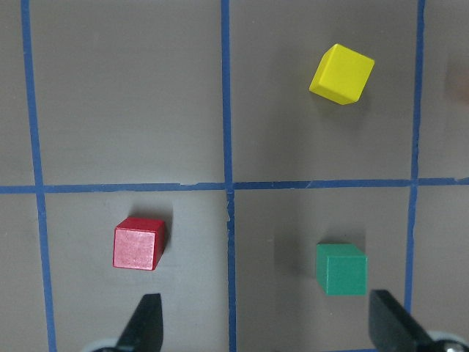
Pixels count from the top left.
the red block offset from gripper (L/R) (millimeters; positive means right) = -125
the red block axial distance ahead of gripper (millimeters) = 224
